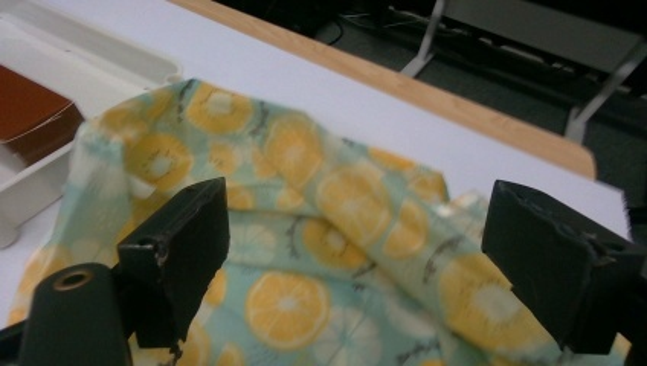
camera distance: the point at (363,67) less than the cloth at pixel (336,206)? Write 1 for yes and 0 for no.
0
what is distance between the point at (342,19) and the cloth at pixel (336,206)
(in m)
1.917m
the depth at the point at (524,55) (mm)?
1860mm
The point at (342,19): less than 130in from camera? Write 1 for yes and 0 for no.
1
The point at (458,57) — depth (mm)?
1780mm
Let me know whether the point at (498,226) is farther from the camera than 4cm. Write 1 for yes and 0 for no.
1
